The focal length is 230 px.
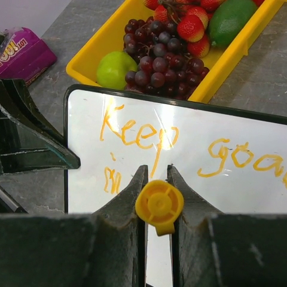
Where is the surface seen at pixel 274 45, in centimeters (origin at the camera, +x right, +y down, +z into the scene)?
(20.7, -15.6, 35.3)

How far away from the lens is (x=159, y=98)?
205mm

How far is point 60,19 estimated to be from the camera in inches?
24.02

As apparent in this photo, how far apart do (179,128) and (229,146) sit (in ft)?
0.148

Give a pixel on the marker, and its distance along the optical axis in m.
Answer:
[159, 204], 0.079 m

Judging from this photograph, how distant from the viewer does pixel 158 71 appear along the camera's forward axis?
1.073 ft

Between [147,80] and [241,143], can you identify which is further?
[147,80]

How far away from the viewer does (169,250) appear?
0.231 m

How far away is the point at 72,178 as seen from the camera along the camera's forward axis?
0.279 metres

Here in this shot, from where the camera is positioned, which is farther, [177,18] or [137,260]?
[177,18]

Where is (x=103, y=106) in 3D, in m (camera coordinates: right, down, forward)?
(-0.039, -0.037, 0.236)

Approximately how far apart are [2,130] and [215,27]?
315 mm

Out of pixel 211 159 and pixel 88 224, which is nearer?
pixel 88 224

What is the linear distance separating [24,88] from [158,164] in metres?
0.185

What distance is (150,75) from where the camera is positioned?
336 mm

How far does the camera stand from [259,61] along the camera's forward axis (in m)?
0.351

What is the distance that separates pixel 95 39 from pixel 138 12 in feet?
0.340

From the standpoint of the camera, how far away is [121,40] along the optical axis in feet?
1.469
